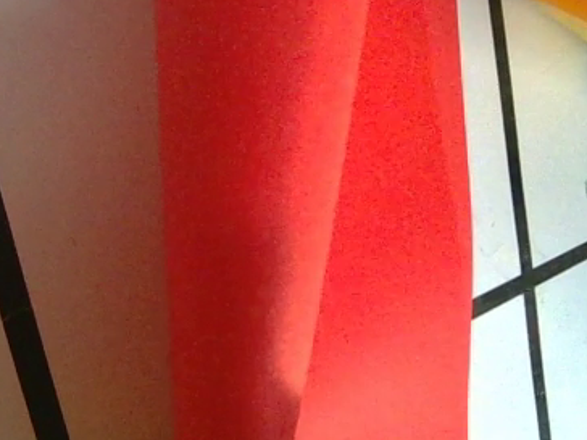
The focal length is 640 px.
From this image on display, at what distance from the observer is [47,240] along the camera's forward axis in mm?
76

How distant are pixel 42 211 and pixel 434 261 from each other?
0.230 feet

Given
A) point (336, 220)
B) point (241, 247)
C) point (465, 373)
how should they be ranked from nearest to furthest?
point (241, 247), point (336, 220), point (465, 373)

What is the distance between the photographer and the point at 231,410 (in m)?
0.07

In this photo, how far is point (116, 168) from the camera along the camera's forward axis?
82 mm

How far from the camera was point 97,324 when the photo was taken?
0.08 metres

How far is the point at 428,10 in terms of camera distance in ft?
0.38

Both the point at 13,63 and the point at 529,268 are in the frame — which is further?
the point at 529,268

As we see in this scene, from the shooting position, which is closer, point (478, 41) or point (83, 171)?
point (83, 171)

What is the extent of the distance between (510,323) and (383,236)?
4.3 cm

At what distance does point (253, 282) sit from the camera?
0.07 metres

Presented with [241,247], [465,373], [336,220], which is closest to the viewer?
[241,247]

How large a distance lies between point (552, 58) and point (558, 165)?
22 mm

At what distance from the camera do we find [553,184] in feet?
0.47

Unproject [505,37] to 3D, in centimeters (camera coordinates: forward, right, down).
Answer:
(13.0, 4.0, -3.5)

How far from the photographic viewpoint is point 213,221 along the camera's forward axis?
73mm

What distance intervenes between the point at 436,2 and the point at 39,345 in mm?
87

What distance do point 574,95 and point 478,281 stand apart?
0.160 ft

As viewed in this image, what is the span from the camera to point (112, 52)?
81mm

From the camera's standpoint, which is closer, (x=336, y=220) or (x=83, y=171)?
(x=83, y=171)

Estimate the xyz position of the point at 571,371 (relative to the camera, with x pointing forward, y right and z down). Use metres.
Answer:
(0.150, 0.062, 0.034)

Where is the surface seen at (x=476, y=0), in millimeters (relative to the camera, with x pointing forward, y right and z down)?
(125, 33, -40)
